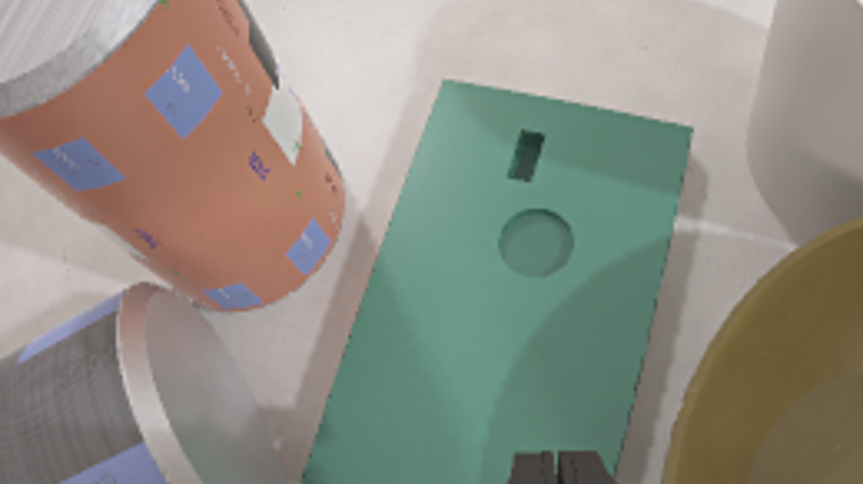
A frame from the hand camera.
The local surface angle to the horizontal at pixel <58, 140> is 90°.
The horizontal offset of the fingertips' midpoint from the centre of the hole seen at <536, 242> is 6.9 cm.
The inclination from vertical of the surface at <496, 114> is 90°.
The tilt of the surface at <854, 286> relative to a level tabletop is 63°.
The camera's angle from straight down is 26°.
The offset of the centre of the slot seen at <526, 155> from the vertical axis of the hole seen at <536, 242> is 2.8 cm.
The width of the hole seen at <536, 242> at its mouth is 2.1 cm.
